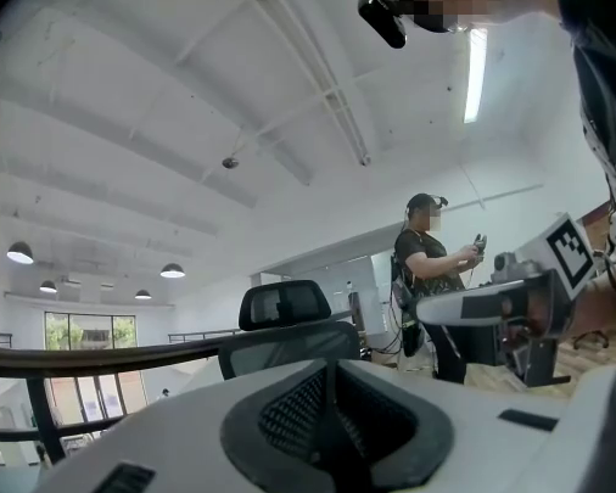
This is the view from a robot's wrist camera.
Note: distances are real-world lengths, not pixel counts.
The distance of point (186, 301) from point (427, 153) is about 7.53 metres.
distance from point (470, 135) to point (189, 143) is roughly 4.57 metres
The z-distance from the camera to point (470, 135) is 2.22 metres.
